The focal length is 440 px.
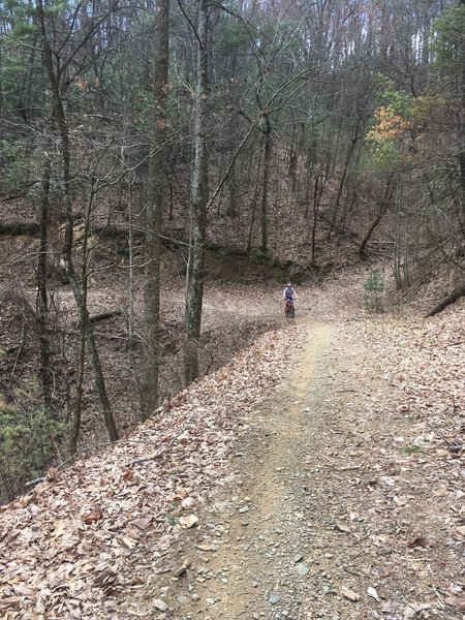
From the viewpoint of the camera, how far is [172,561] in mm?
3941

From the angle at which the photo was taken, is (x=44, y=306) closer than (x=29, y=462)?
No

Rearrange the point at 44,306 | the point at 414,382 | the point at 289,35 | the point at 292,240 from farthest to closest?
the point at 292,240 > the point at 44,306 > the point at 289,35 > the point at 414,382

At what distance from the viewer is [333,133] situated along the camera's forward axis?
105 feet

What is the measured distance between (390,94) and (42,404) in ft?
52.1

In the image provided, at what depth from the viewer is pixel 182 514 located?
15.0 feet

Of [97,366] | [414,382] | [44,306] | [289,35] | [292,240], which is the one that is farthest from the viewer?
[292,240]

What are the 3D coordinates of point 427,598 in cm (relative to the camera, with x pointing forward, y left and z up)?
(330, -147, -218)

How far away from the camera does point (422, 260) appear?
20.4m

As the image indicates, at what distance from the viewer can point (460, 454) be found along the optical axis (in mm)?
5125

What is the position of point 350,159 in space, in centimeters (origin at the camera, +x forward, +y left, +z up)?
(3152, -852, 1083)

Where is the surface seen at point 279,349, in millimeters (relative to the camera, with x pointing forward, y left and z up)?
(11898, -1278, -1082)

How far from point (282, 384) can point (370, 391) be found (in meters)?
1.63

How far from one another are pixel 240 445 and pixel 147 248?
6.04 metres

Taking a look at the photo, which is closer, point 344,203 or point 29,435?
point 29,435

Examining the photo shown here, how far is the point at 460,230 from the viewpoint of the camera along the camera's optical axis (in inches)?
629

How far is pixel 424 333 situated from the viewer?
13.0 meters

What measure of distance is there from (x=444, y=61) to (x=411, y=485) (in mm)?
15226

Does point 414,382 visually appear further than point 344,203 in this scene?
No

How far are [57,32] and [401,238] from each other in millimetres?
22232

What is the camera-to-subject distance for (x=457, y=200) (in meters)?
16.1

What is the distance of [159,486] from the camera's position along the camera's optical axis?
5164mm

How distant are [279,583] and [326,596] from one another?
391 mm
